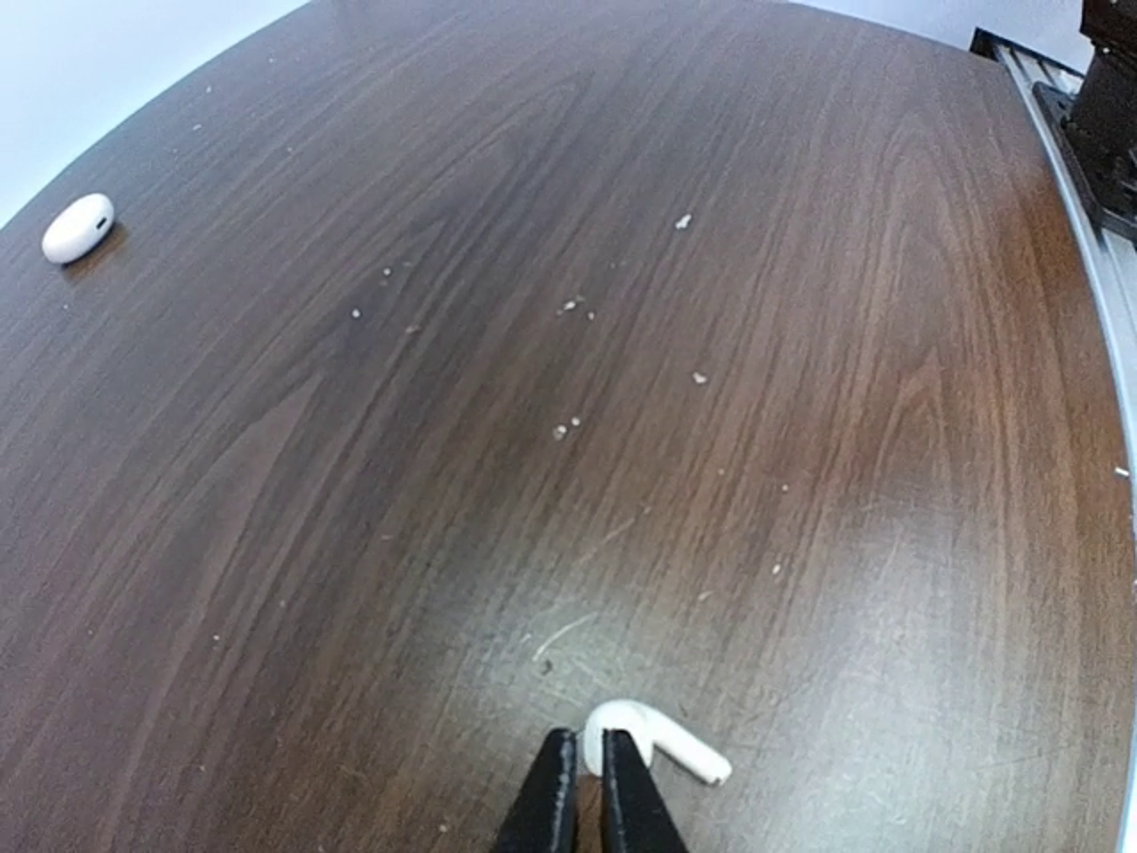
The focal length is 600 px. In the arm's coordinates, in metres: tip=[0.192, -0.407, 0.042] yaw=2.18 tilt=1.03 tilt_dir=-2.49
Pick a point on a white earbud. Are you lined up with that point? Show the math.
White earbud: pixel (652, 729)
Going straight down, the gripper lands at: (598, 766)
Error right in the image ≈ 0.012 m
Error up in the image ≈ 0.009 m
Image right, in the arm's axes = (cos(yaw), sin(yaw)) = (cos(2.18), sin(2.18)) = (-0.572, 0.820)
Image up, in the arm's axes = (-sin(yaw), cos(yaw)) = (-0.820, -0.572)
Move = error right × image right + error up × image up = 0.012 × (-0.572, 0.820) + 0.009 × (-0.820, -0.572) = (-0.014, 0.005) m
New position = tip + move = (0.192, -0.407) + (-0.014, 0.005) = (0.178, -0.402) m
Distance to move = √((-0.014)² + 0.005²) = 0.015 m
Lined up (within 0.02 m)? 0.015 < 0.02, so yes
